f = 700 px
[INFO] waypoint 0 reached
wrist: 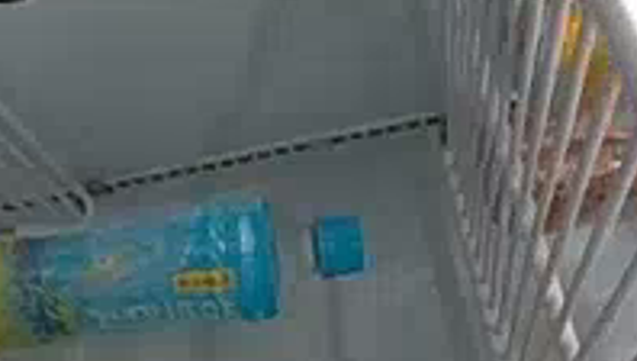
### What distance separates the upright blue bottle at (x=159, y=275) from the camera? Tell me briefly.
I'd say 32.3 centimetres.

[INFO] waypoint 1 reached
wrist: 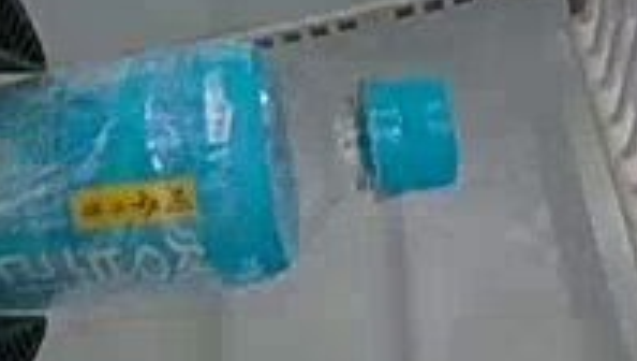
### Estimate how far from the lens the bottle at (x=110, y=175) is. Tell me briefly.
The depth is 15.0 centimetres.

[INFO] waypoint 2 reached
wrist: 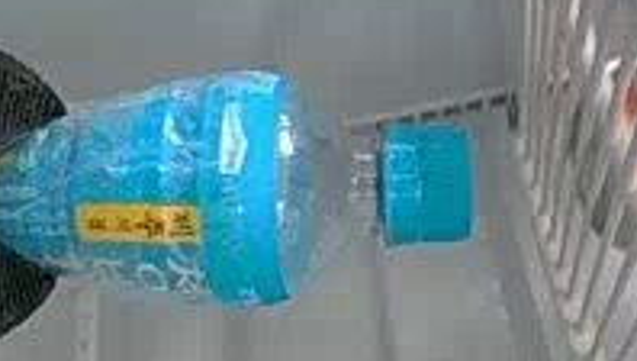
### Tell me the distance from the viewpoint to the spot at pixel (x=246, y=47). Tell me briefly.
It's about 36.8 centimetres away.

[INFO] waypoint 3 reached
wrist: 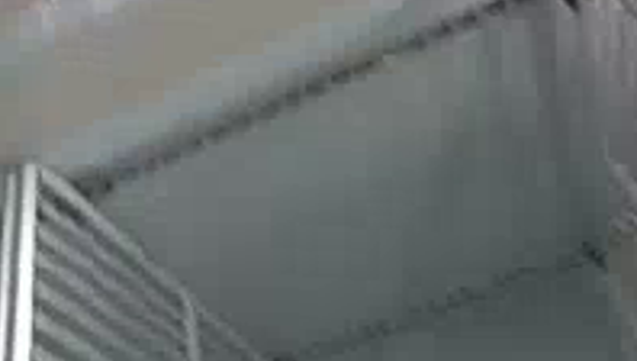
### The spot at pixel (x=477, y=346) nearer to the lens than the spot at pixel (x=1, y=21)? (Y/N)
N.

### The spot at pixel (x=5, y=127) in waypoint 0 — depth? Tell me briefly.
Around 44.0 centimetres.

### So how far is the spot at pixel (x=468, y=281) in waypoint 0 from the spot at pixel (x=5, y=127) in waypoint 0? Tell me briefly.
33.0 centimetres or so.

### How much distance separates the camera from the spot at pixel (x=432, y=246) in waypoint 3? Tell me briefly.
Roughly 51.3 centimetres.

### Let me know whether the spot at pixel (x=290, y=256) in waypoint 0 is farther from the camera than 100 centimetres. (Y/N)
N.

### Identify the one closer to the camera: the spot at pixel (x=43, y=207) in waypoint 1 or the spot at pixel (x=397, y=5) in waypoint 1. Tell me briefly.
The spot at pixel (x=43, y=207) in waypoint 1 is nearer.

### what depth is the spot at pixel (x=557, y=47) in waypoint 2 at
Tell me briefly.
It's roughly 28.3 centimetres from the lens.

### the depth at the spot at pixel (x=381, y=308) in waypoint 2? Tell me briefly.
Estimated at 42.8 centimetres.

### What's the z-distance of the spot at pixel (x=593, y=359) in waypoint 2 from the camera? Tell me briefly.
Maybe 34.2 centimetres.

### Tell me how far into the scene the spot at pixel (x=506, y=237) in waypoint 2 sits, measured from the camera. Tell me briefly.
Somewhere near 42.9 centimetres.

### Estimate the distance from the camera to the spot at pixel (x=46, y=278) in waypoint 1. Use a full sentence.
The camera is 15.8 centimetres from the spot at pixel (x=46, y=278) in waypoint 1.

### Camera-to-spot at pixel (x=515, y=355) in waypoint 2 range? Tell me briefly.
It's about 40.2 centimetres away.

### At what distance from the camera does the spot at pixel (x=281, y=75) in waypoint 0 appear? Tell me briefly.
About 45.5 centimetres from the camera.

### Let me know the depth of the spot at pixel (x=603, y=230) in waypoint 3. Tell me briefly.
Its depth is about 50.9 centimetres.

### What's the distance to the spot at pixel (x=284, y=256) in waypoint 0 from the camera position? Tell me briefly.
I'd say 52.0 centimetres.

